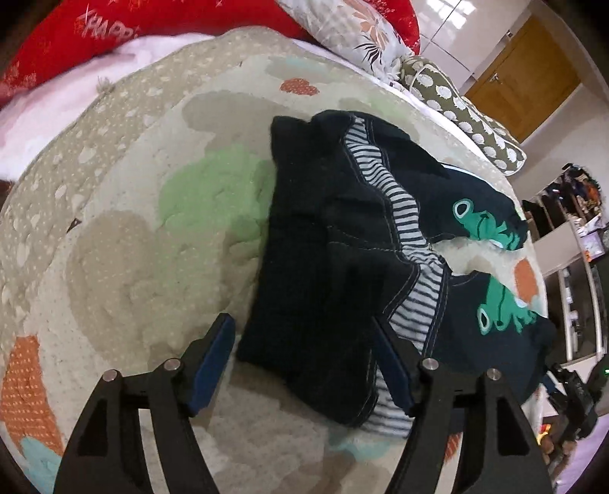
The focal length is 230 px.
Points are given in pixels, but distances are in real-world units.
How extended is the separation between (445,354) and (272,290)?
13.5cm

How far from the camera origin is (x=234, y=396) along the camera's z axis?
99 millimetres

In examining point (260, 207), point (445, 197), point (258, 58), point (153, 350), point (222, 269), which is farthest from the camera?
point (258, 58)

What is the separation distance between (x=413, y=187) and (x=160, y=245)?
20.6 centimetres

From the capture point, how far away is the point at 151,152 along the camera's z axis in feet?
0.451

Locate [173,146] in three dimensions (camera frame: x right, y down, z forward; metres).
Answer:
(-0.099, -0.083, 0.146)

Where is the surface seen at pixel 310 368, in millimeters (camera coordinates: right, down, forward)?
(4, 57, 109)

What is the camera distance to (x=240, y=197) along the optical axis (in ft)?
0.483

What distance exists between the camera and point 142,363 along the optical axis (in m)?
0.089

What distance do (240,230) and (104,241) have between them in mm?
90

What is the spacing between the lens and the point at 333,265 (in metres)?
0.127

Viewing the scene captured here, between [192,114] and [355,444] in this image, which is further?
[192,114]

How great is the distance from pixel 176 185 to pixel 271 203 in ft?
0.219

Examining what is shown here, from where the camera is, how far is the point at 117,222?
0.367ft

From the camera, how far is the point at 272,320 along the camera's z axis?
0.380 ft

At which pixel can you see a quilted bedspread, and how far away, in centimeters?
(126, 235), 11.1 centimeters

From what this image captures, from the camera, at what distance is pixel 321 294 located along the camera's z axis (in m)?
0.122

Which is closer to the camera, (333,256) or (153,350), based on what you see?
(153,350)
